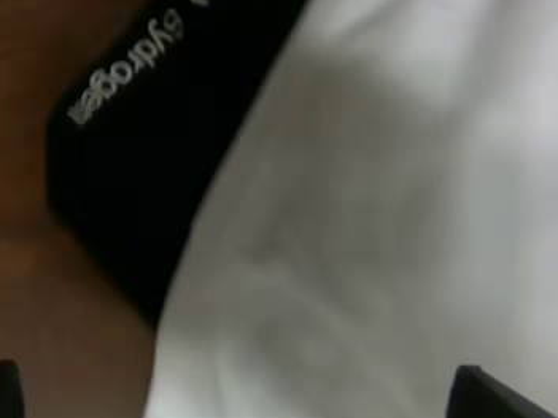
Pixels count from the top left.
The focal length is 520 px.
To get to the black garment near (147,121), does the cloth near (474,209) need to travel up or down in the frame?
up

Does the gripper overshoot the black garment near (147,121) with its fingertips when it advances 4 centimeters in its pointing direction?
No

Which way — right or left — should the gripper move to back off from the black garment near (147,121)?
right

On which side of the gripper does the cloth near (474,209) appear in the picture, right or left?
right

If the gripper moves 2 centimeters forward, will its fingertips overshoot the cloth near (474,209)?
No

